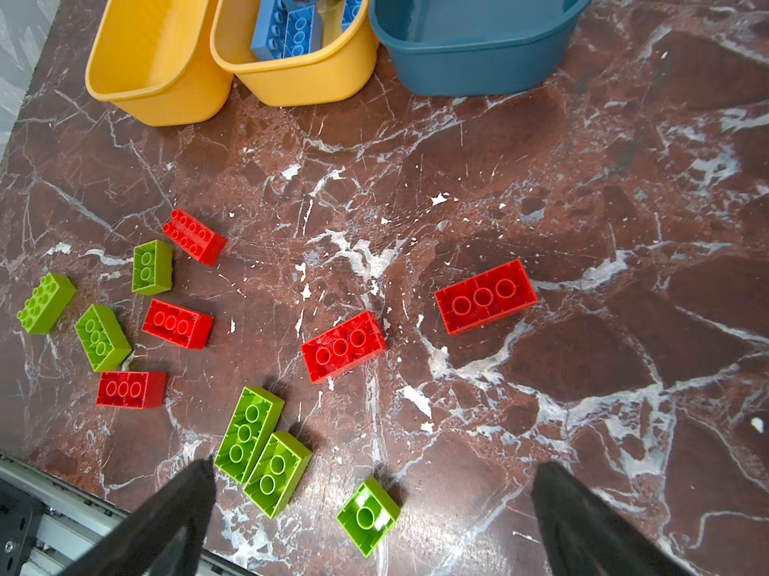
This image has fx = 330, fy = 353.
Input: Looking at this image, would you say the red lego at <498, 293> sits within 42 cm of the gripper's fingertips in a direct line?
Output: Yes.
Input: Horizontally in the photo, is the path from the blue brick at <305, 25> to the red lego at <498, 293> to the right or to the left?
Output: right
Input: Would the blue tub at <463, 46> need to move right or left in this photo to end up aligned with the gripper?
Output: left
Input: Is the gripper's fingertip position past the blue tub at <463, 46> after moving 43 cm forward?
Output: Yes.
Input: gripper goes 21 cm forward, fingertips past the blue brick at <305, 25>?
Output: No.
